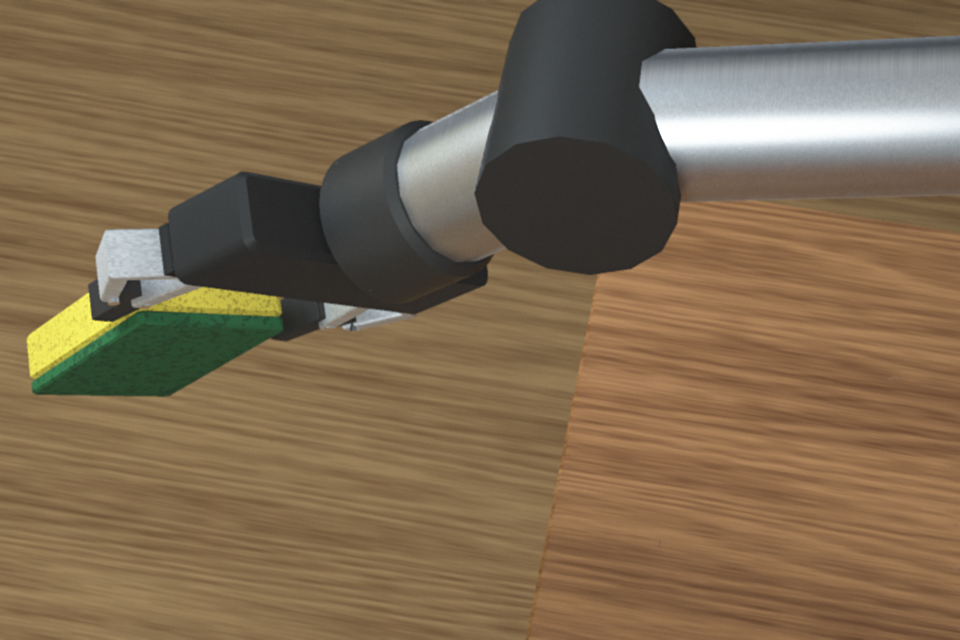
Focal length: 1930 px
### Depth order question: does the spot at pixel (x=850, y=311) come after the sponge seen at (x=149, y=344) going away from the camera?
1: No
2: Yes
2

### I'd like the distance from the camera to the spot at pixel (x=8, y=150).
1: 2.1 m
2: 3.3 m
1

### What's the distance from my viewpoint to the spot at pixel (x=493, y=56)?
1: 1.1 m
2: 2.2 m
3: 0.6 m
2

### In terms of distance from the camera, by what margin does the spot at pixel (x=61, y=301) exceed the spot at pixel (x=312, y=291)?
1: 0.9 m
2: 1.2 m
2

